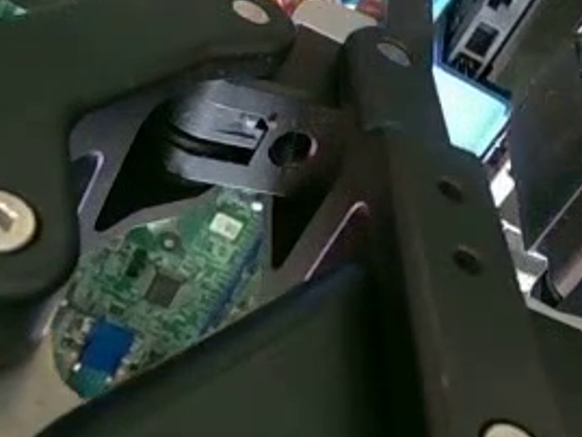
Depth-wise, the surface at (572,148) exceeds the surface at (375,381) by 5.5 centimeters.
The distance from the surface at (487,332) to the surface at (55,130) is 4.3 centimeters.
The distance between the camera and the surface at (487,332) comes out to 7.6 centimeters.
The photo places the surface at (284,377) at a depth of 7.5 centimeters.
